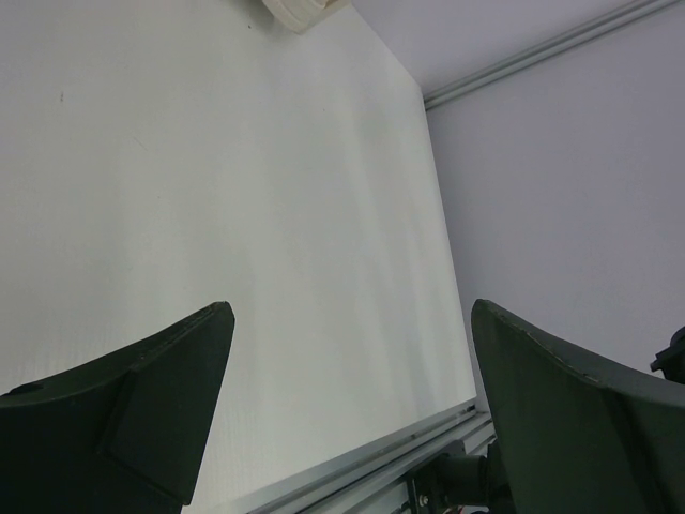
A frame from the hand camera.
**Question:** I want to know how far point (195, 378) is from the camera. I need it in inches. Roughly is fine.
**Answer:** 5in

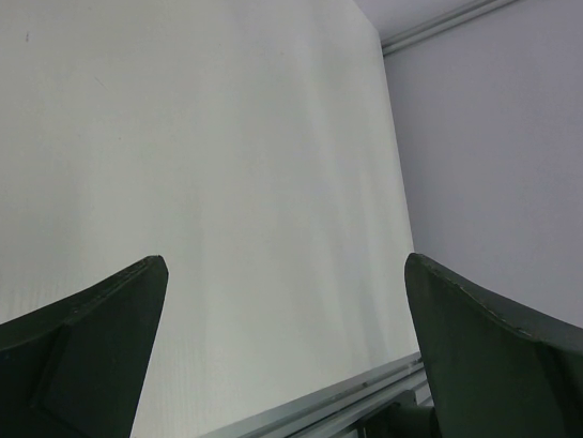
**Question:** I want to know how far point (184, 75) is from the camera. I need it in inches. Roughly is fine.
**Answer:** 15in

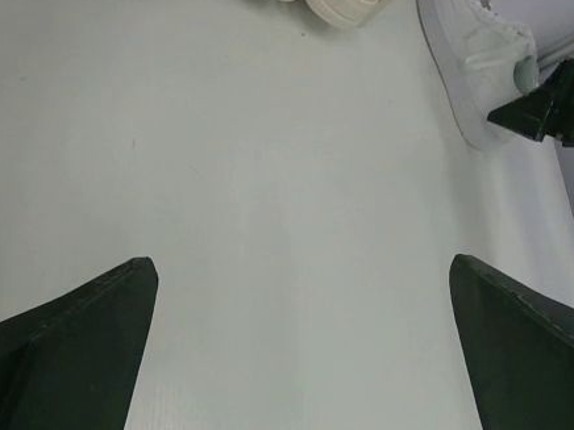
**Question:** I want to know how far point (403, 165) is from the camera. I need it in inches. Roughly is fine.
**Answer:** 23in

